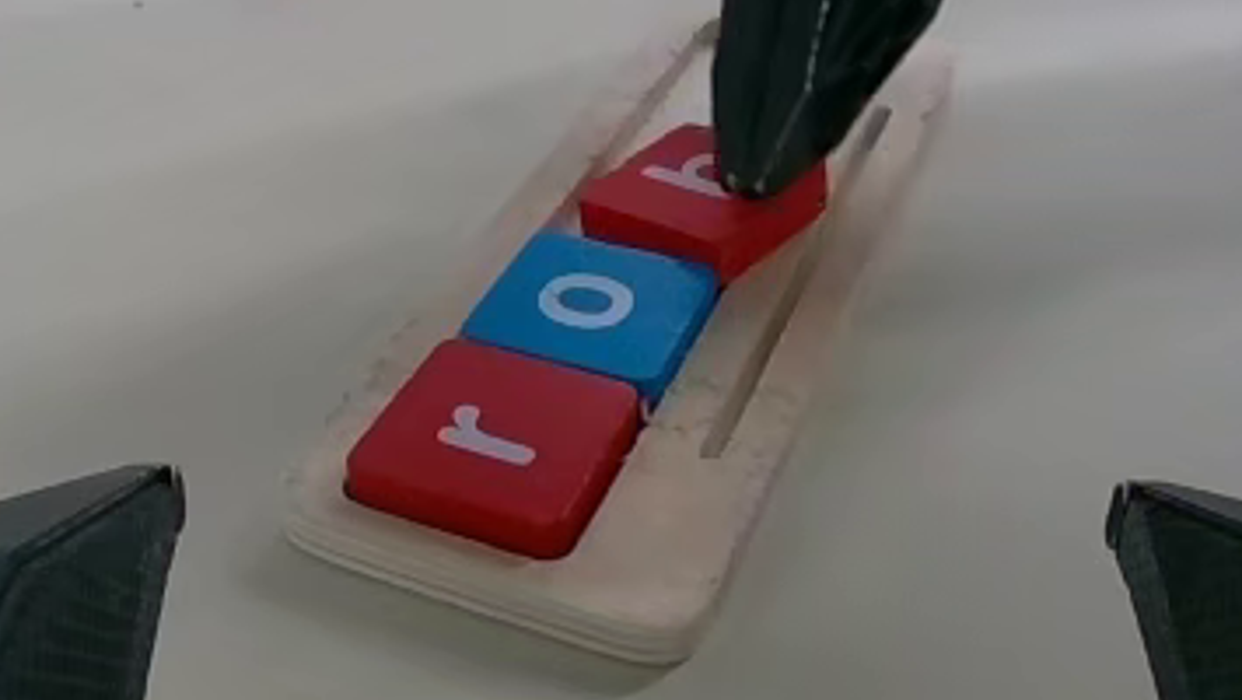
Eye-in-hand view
Q: what's the camera-frame offset from the small blue square block @ (x=610, y=309) to the red square tile @ (x=495, y=449) (left/right, up/down, forward/back)?
[A] 1.7 centimeters left, 2.2 centimeters down, 2.3 centimeters back
[B] 1.7 centimeters left, 2.2 centimeters up, 2.3 centimeters back
A: [A] 1.7 centimeters left, 2.2 centimeters down, 2.3 centimeters back
Q: Does the red square tile come in wider than 2 centimeters?
[A] Yes
[B] No
A: [A] Yes
